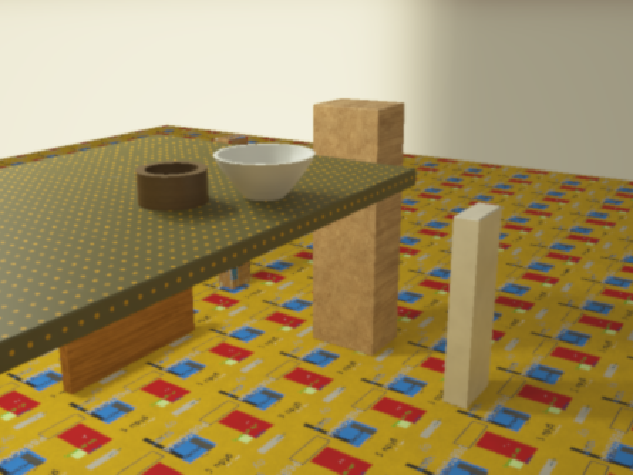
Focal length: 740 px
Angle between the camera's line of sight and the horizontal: 18 degrees
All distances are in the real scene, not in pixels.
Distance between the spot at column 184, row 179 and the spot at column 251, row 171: 9.1 centimetres
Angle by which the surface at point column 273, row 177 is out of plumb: 33 degrees
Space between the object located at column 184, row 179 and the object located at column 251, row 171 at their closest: 1.5 centimetres
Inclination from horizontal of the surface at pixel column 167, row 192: 90 degrees
